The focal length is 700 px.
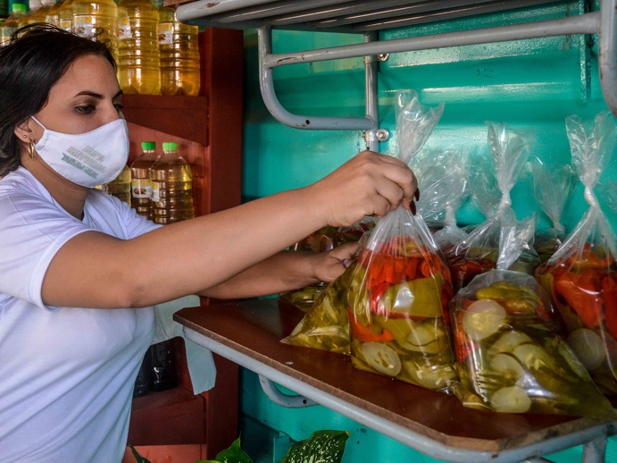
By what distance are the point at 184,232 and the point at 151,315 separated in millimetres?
564

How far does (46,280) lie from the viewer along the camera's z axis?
102cm

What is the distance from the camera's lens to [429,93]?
4.58ft

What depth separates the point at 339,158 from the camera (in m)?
1.67

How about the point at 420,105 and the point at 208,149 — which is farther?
the point at 208,149

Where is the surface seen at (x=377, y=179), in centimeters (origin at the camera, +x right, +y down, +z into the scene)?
(9, -7, 90)

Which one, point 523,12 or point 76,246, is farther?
point 523,12

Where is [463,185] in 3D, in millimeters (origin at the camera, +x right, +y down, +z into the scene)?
(257, -76, 1168)

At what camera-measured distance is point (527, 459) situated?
0.74 meters

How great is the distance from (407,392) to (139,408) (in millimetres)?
1146

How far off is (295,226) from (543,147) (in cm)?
51

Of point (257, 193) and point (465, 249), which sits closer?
point (465, 249)

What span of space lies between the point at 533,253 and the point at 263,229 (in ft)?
1.26

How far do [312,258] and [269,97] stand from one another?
12.5 inches

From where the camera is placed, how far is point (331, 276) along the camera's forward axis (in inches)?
49.9

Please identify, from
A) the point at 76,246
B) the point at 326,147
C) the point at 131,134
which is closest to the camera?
the point at 76,246

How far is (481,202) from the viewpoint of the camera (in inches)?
45.8

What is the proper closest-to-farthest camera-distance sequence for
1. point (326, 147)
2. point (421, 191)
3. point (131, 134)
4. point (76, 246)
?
point (76, 246) → point (421, 191) → point (326, 147) → point (131, 134)

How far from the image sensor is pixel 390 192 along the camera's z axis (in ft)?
2.96

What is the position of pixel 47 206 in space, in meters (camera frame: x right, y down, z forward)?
(-0.43, -0.04, 1.15)

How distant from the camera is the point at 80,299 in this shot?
3.34ft

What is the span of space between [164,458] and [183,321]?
1006 mm

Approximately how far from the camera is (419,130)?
988mm
